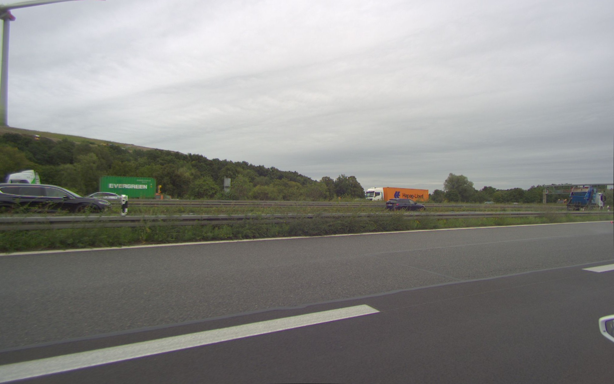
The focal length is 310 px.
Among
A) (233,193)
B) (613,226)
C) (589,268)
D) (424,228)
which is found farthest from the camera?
(233,193)

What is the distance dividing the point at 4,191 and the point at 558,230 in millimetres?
25598

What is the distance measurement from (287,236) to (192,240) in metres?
3.07

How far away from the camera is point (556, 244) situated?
34.6ft

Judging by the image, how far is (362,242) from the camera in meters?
9.69

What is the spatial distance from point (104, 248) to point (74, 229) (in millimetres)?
943

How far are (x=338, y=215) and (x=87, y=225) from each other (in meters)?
8.30

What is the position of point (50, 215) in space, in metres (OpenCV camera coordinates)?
(-6.56, 0.53, 7.97)

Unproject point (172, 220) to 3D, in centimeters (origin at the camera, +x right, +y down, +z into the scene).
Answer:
(-403, 72, 926)

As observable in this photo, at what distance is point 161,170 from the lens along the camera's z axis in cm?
7594

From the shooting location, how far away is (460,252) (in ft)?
28.0

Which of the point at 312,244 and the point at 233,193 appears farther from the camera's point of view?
the point at 233,193

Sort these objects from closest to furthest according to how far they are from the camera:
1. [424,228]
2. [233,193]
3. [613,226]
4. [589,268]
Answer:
[589,268] → [424,228] → [613,226] → [233,193]

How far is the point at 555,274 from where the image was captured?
6.30 metres

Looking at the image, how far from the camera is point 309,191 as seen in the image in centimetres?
3528

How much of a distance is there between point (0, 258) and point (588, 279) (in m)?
11.9

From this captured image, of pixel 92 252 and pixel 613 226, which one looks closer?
pixel 92 252

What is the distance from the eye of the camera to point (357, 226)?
13001 mm

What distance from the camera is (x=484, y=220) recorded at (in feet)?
59.4

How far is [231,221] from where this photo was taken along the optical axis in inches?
412

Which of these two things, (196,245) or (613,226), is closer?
(196,245)

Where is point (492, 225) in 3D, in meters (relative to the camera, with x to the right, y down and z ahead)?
(9.97, 1.60, 17.10)

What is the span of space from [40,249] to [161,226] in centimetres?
273
